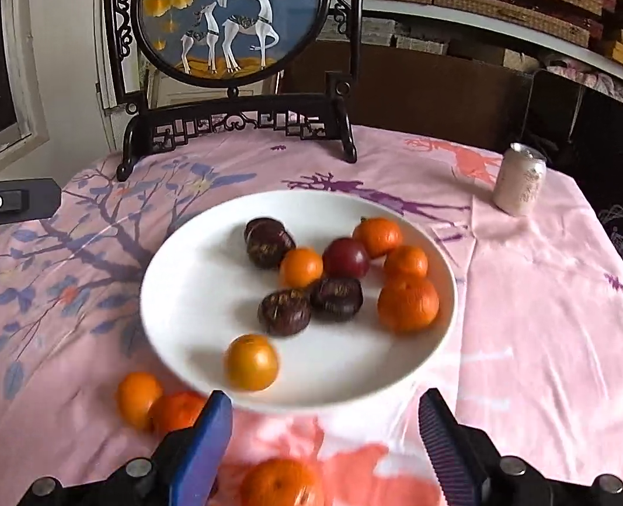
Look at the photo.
depth difference (pixel (191,51) farther than the pale drink can at (520,181)): 8 cm
less depth (the black-framed round deer painting at (234,11) vs the white ceramic plate at (193,297)): the white ceramic plate
additional distance pixel (225,58) beyond pixel (56,246): 12 cm
more distant of pixel (510,140) / pixel (457,366): pixel (510,140)
pixel (171,351) depth (from camera): 23 cm
pixel (243,242) distance from lens: 35 cm
